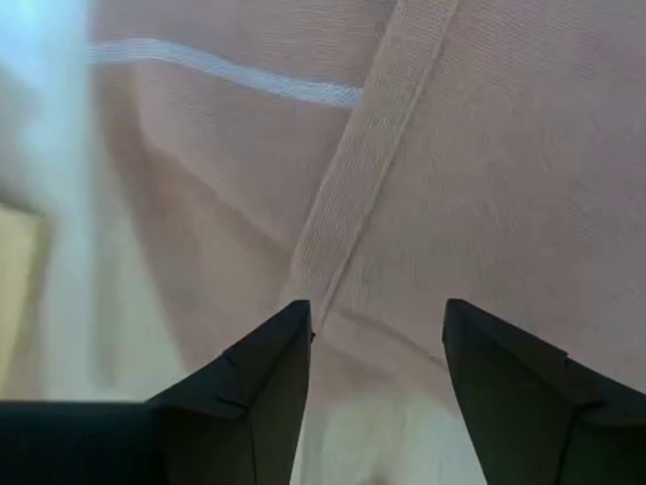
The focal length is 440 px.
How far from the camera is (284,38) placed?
14.6 cm

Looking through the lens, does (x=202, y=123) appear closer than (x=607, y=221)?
No

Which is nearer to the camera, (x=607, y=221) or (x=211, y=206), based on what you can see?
(x=607, y=221)

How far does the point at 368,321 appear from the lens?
0.151 meters

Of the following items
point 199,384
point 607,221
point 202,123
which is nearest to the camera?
point 199,384

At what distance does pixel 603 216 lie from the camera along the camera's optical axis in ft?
0.406

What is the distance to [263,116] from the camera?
0.498 ft

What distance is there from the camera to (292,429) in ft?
0.280

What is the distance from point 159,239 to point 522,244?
5.20 inches

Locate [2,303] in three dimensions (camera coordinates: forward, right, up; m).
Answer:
(0.199, -0.148, -0.028)

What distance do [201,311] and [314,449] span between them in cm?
6.8

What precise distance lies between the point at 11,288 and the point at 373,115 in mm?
178

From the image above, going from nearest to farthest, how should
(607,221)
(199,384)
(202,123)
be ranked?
(199,384) < (607,221) < (202,123)

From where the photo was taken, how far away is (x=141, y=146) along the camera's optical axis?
0.169m

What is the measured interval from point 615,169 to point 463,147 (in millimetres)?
42

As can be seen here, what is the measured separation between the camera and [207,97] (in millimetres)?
157

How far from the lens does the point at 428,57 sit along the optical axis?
133 mm

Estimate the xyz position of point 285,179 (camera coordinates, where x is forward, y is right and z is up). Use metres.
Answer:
(0.153, -0.013, 0.022)

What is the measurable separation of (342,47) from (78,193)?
124mm

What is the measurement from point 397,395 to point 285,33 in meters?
0.129

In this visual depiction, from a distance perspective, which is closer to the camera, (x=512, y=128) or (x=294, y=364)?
(x=294, y=364)

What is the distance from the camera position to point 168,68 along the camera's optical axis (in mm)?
160

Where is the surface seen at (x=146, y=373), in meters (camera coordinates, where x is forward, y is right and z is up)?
(0.185, -0.076, -0.056)
